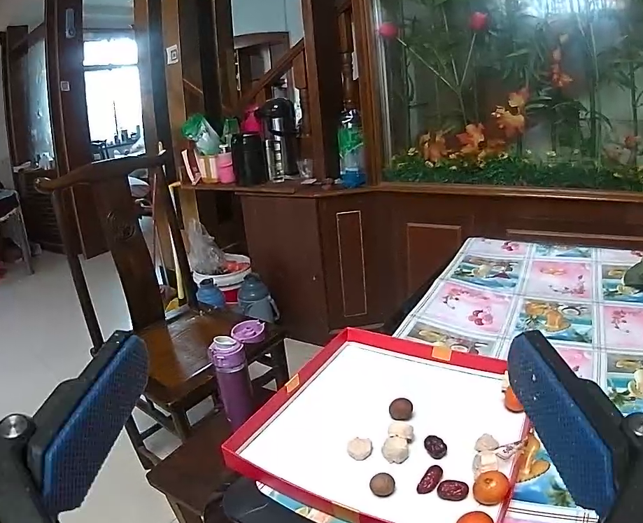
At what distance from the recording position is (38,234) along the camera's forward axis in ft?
12.341

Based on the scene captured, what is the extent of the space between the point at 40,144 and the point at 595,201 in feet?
14.986

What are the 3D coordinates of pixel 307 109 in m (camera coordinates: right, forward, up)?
(-0.066, 1.893, 0.693)

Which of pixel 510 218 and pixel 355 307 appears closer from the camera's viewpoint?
pixel 510 218

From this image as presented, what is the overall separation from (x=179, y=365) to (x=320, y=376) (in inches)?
25.43

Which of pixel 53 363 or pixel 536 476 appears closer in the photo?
pixel 536 476

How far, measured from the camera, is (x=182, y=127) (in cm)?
204.5

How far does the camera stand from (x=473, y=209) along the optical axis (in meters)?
1.569

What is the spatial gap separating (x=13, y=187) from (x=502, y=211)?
4.796 m

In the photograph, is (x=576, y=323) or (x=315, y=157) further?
(x=315, y=157)

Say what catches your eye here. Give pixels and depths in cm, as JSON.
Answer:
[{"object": "purple bottle", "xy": [229, 374], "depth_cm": 76.8}, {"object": "wooden chair", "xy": [194, 350], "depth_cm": 112.3}, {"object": "red tray", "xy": [293, 388], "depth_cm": 48.4}]

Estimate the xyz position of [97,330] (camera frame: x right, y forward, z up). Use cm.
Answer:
(-63.1, 110.0, -21.0)

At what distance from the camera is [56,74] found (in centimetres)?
292.3

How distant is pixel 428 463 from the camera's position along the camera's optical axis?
1.256 feet

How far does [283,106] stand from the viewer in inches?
78.73

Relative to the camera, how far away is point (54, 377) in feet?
5.906

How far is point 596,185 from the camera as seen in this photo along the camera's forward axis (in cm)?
136.1

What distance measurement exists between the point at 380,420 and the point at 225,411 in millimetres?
464
